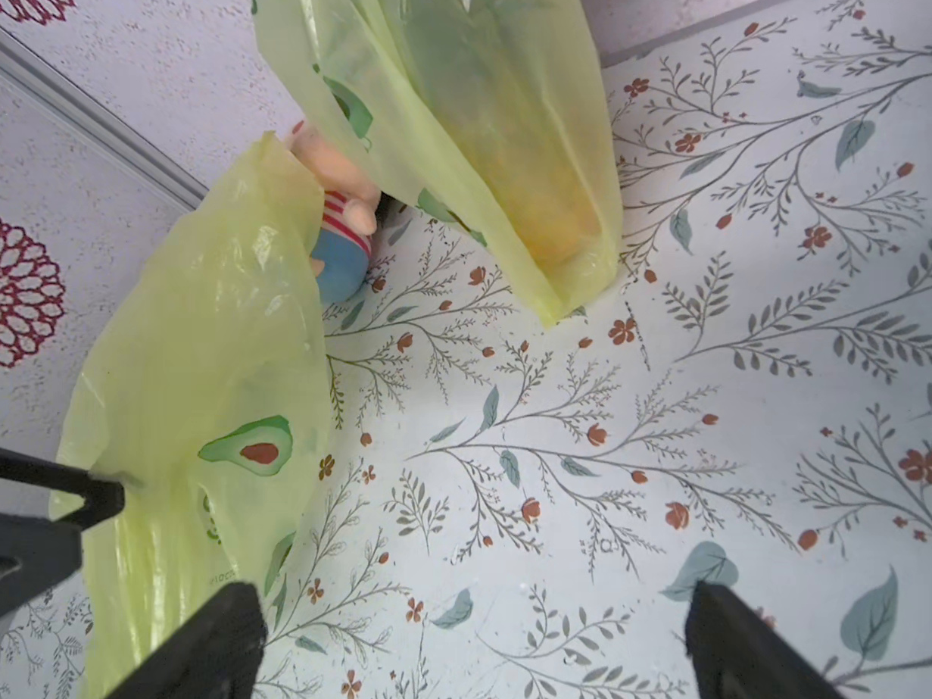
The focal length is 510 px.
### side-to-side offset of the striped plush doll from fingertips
10.7cm left

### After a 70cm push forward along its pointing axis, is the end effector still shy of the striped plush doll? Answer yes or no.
No

